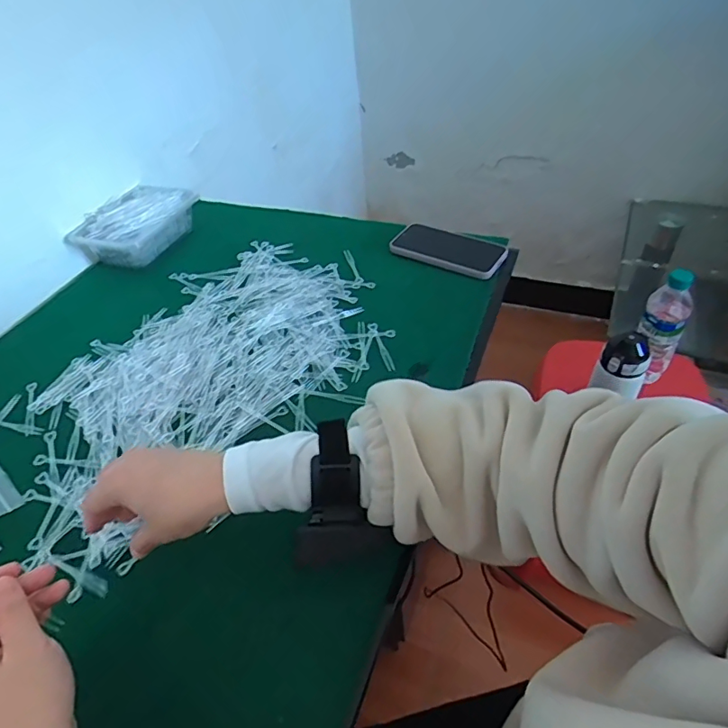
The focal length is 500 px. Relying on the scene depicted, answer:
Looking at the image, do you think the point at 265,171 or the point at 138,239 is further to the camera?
the point at 265,171

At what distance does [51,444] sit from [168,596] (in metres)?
0.200

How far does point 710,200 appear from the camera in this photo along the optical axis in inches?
49.75

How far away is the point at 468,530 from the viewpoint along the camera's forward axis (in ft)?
1.175

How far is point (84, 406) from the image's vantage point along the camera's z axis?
1.818ft

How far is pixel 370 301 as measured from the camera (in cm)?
66.5

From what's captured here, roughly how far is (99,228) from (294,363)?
39.9cm

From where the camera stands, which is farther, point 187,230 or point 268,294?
point 187,230

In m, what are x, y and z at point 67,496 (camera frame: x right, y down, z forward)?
(-0.282, 0.126, 0.479)

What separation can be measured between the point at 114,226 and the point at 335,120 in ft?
3.243

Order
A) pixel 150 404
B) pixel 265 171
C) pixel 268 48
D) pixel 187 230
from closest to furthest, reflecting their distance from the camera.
pixel 150 404 < pixel 187 230 < pixel 268 48 < pixel 265 171

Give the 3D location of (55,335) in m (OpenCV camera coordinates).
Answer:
(-0.403, -0.037, 0.659)

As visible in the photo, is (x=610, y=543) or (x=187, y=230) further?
(x=187, y=230)

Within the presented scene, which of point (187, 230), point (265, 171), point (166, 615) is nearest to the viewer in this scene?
point (166, 615)

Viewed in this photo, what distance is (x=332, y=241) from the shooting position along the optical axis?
0.763 metres

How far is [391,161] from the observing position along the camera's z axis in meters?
1.566

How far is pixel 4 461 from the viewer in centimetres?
50.9

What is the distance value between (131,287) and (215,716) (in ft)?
1.781

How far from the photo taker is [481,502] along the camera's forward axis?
35.3cm

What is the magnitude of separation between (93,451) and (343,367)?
273 millimetres

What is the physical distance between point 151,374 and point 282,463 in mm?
288

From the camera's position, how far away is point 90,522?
38.4cm

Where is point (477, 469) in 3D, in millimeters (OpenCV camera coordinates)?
(78, 73, 346)
